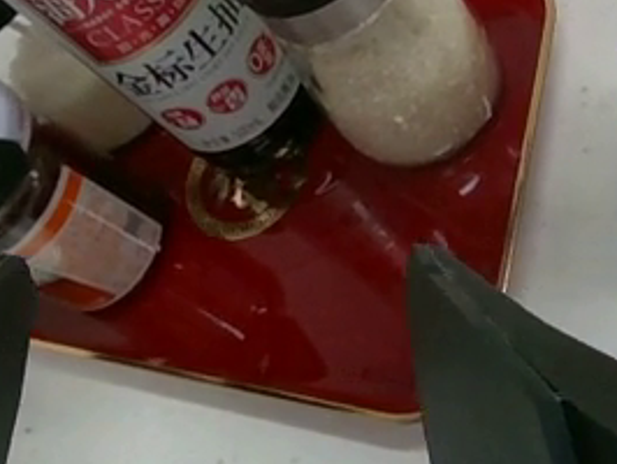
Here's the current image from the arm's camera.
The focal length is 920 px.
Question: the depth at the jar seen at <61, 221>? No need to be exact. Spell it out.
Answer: Twelve inches

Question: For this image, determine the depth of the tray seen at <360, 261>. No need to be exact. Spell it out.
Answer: Thirteen inches

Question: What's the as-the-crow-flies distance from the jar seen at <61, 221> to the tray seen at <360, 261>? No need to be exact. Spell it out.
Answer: Four inches

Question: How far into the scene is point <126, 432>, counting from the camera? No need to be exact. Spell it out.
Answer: Fourteen inches

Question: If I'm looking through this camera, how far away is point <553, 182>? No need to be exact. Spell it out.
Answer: Twelve inches

